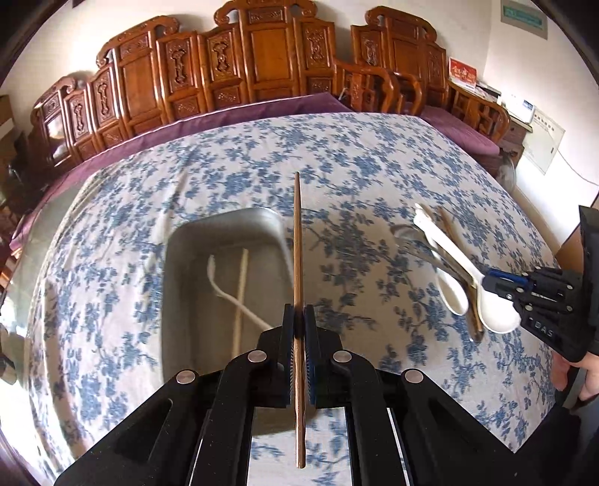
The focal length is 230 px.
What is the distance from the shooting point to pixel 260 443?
0.148m

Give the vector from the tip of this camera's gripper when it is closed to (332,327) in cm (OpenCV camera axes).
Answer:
(3.2, 3.7, 8.5)

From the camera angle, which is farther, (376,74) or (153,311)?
(376,74)

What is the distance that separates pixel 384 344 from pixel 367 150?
373 millimetres

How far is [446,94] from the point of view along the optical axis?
1007 millimetres

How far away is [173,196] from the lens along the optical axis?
1.115 feet

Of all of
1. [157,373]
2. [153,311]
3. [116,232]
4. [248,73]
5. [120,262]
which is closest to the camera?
[157,373]

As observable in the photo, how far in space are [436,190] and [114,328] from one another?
1.747ft

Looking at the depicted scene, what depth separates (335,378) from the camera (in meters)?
0.075

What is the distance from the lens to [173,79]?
77.6 centimetres

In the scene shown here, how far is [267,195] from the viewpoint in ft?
1.089

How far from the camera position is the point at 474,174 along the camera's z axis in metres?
0.392

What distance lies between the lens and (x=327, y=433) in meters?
0.154

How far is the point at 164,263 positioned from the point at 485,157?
4.236 feet

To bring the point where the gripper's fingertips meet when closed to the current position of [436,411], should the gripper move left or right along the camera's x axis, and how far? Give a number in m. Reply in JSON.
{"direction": "right", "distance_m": 0.043}

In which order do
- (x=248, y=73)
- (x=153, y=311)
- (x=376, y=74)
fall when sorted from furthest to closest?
1. (x=248, y=73)
2. (x=376, y=74)
3. (x=153, y=311)

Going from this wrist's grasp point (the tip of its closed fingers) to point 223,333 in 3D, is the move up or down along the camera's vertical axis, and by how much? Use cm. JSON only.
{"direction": "down", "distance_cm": 4.4}

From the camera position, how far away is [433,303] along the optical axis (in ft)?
0.736

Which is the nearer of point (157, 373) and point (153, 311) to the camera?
point (157, 373)

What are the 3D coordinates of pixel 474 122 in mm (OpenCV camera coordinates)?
(1037, -785, 891)

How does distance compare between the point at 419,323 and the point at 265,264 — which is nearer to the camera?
the point at 419,323

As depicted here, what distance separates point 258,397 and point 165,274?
172 millimetres

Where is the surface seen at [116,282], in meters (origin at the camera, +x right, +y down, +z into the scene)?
(-0.254, 0.039, 0.244)

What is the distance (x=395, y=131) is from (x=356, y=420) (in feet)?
2.007

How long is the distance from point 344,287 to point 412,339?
0.092 meters

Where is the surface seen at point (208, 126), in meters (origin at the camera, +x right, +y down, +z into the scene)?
(-0.379, -0.537, 0.801)

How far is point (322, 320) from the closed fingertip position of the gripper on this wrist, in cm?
9.7
